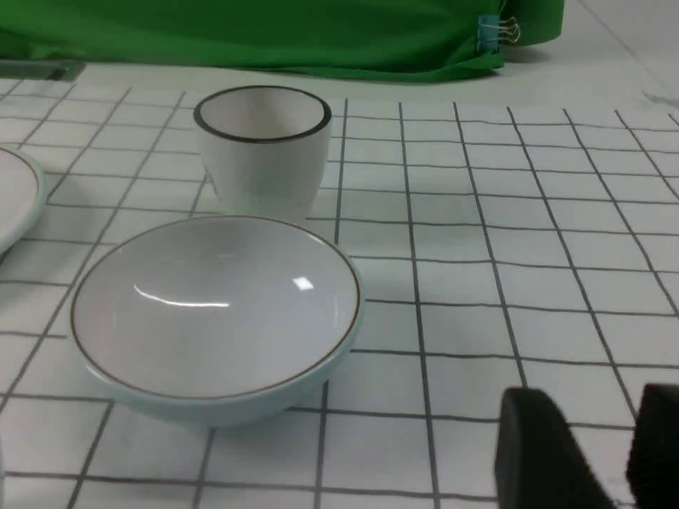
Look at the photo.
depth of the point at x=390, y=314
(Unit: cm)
About 35.2 cm.

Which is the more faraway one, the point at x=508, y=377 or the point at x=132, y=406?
The point at x=508, y=377.

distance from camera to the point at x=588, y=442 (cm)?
About 28.5 cm.

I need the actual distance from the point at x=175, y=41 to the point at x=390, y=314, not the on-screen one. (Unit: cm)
About 39.8 cm.

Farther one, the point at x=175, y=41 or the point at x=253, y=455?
The point at x=175, y=41.

